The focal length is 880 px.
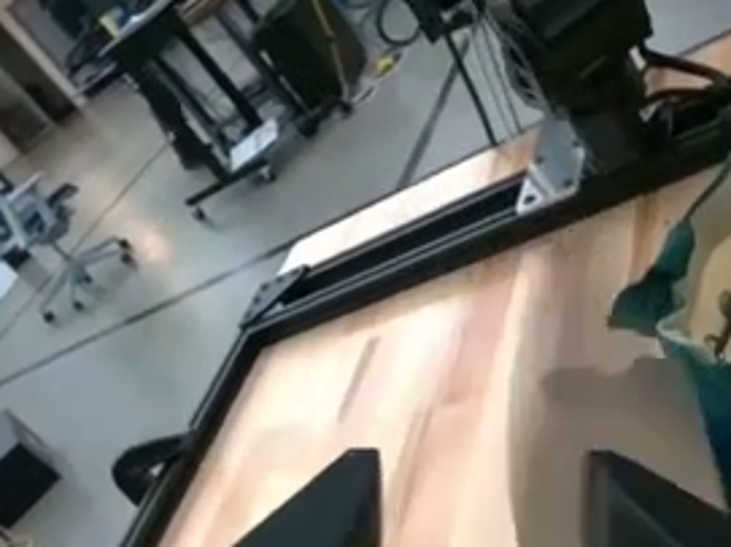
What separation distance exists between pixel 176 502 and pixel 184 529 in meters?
0.043

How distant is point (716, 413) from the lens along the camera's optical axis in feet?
0.650

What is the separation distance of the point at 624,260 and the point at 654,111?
0.121m

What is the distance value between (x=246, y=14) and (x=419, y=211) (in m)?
4.177

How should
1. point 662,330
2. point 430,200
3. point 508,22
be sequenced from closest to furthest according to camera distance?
point 662,330, point 508,22, point 430,200

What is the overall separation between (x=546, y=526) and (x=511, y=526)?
0.071ft

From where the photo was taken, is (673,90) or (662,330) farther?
(673,90)

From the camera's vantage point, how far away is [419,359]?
25.32 inches

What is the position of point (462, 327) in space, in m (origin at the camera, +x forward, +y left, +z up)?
(0.644, -0.073, -0.041)

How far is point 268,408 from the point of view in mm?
730

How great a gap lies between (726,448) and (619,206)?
0.467m

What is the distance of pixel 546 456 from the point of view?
18.68 inches

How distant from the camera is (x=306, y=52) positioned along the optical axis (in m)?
4.780

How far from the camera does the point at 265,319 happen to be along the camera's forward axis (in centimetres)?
84.8

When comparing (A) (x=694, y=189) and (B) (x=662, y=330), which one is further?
(A) (x=694, y=189)

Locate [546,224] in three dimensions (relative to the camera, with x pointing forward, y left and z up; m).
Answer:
(0.676, -0.141, 0.037)

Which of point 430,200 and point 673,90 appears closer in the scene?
point 673,90

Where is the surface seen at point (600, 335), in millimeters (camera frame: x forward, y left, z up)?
(534, -146, -39)

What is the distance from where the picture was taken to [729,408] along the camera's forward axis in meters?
0.197

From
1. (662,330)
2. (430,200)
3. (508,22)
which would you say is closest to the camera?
(662,330)

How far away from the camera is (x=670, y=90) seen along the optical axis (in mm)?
634

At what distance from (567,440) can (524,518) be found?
2.16 inches

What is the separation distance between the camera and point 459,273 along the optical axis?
2.348ft
